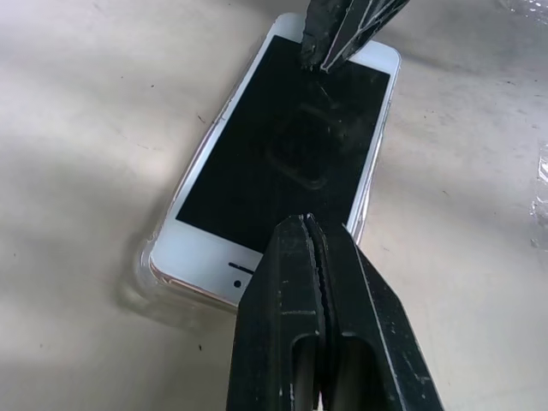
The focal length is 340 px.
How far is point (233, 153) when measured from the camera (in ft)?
0.389

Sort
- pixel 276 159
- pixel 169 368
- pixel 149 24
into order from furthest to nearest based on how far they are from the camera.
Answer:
1. pixel 149 24
2. pixel 276 159
3. pixel 169 368

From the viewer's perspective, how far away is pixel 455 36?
0.568 feet

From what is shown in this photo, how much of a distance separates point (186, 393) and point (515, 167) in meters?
0.149

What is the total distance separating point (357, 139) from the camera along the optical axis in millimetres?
128

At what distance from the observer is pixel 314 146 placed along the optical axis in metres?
0.123

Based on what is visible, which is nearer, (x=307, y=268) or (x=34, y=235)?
(x=307, y=268)

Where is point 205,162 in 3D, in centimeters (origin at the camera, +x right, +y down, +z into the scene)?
(-2.4, -1.5, 11.7)

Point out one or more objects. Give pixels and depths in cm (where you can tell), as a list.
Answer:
- clear plastic phone case [141, 274]
- flat white smartphone [282, 163]: 11.8 cm

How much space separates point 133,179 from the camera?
0.366 ft

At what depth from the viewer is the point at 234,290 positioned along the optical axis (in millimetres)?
96

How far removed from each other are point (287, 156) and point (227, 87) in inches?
1.59

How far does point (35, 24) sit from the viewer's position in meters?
0.136

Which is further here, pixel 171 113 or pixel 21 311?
pixel 171 113

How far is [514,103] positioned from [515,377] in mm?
122

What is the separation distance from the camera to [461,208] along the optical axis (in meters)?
0.126

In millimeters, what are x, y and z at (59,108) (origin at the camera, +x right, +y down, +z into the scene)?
(-77, -36, 120)

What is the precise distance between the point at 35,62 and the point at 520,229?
194mm
